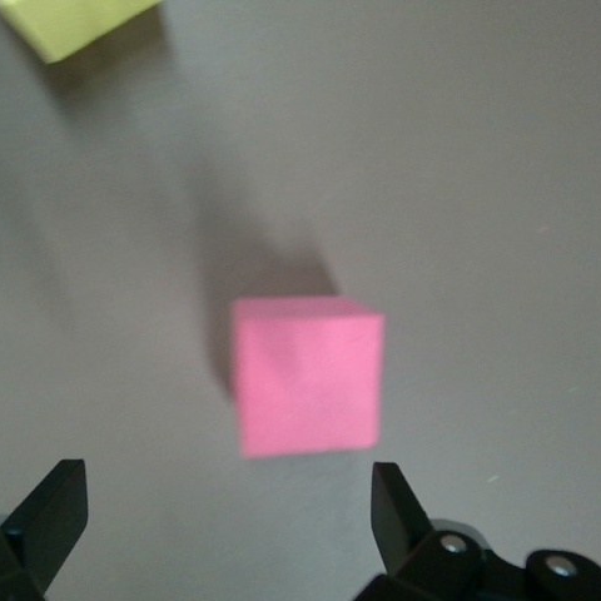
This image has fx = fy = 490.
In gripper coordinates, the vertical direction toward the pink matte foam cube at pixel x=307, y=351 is up.
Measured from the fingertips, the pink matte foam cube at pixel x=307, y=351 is 2.4in away.
